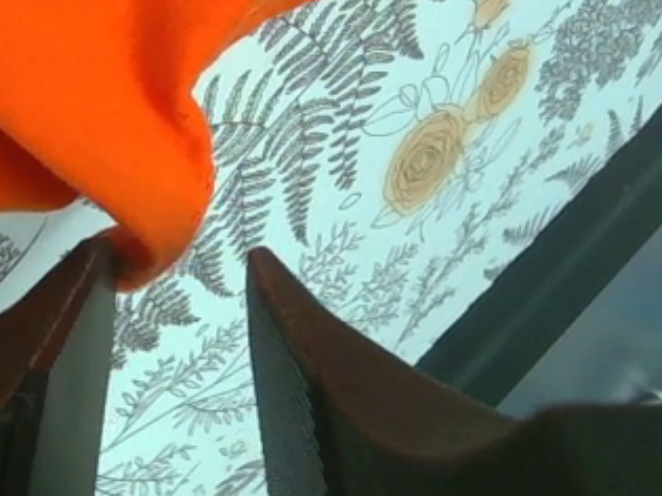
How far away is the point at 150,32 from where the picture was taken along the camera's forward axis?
14.2 cm

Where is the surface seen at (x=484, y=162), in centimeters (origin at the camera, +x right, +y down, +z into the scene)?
(5.6, -3.3, 32.2)

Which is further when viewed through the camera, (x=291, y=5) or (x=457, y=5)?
(x=457, y=5)

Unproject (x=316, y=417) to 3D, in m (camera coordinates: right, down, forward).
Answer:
(-0.002, 0.015, 0.078)

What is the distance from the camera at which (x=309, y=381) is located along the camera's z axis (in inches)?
3.44

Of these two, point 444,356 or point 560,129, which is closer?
point 560,129

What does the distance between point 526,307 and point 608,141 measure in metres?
0.093

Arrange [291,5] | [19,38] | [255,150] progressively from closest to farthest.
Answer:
[19,38]
[291,5]
[255,150]

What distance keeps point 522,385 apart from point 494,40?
0.895ft

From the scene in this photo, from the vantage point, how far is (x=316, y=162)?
244 mm

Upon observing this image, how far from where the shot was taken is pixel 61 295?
0.110 metres

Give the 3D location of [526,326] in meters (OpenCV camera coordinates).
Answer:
(0.098, 0.039, 0.455)

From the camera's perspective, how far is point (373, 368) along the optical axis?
0.303 ft

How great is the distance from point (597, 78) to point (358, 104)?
0.495ft

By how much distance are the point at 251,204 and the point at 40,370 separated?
0.151m

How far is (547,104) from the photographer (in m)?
0.333

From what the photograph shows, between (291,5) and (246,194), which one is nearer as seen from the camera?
(291,5)

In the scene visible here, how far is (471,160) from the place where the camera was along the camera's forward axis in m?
0.313

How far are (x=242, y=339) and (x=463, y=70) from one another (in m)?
0.113

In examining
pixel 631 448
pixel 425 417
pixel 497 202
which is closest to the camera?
pixel 631 448

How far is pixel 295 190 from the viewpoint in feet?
0.799

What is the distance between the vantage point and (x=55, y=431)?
87mm

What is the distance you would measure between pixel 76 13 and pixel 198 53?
25mm
